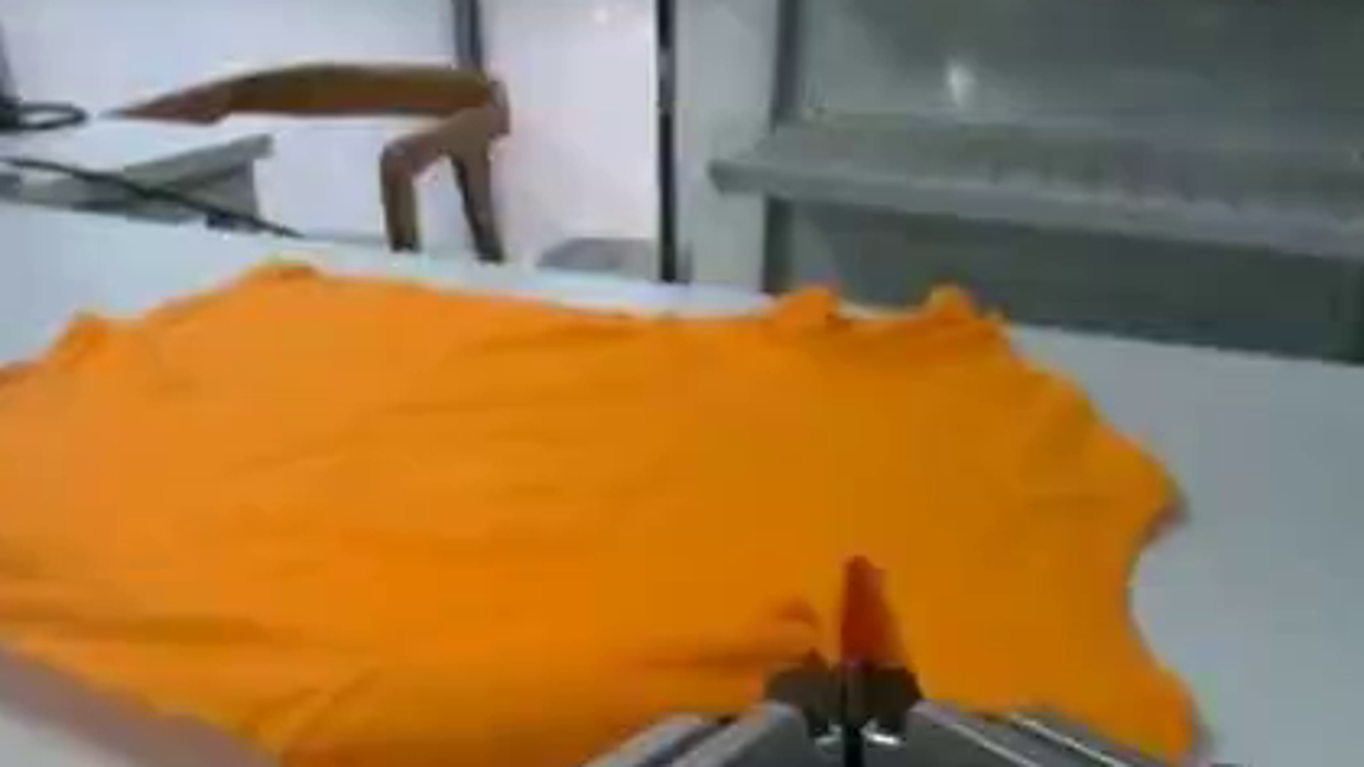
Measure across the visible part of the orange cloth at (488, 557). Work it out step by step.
True size ≈ 41.6 cm
Edges: (27, 652), (1109, 431)
Size in the image = √((1109 − 27)² + (652 − 431)²) = 1104 px
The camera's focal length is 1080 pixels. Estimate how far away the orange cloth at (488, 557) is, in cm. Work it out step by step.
Distance from the camera = focal length × true size ÷ size in the image = 1080 × 41.6 ÷ 1104 = 40.7 cm
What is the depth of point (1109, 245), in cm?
160.7
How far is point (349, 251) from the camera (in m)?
0.735
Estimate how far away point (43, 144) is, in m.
1.043
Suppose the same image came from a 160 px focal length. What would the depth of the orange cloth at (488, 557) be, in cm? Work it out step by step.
Distance from the camera = focal length × true size ÷ size in the image = 160 × 41.6 ÷ 1104 = 6.0 cm
